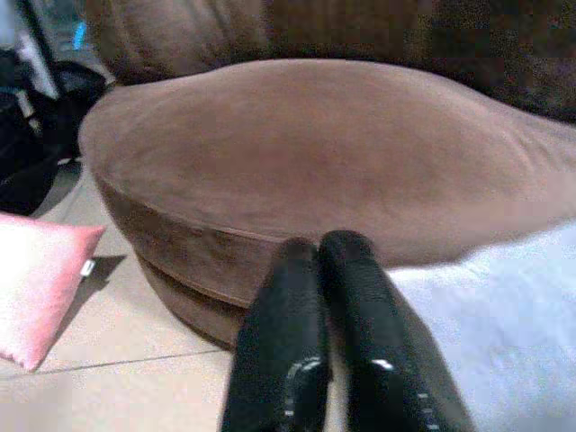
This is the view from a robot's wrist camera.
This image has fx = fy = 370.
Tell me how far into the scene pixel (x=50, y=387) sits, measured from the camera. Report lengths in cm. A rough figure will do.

61 centimeters from the camera.

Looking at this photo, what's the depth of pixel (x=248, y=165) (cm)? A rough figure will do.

It's roughly 40 centimeters from the lens.

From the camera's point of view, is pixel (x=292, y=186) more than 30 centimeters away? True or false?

true

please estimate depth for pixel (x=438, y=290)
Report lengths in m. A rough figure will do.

Pixel (x=438, y=290) sits about 0.31 meters away.

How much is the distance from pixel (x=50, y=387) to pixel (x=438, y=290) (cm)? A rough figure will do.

It's about 65 centimeters.

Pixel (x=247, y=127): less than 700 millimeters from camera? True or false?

true

